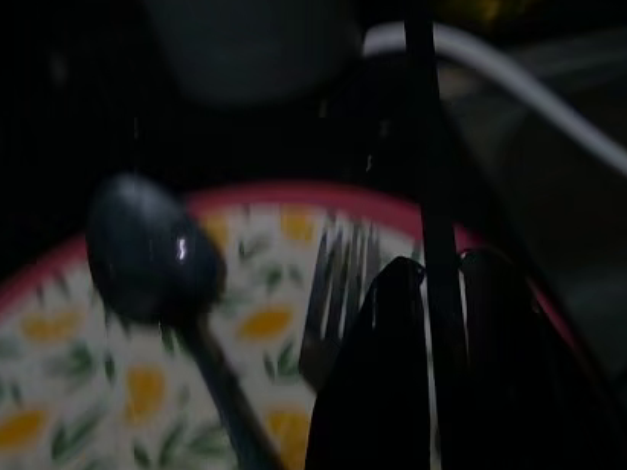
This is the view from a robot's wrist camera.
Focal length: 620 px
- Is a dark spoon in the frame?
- Yes.
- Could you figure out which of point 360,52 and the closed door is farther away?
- No closed door in view.
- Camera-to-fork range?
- 20.7 cm.
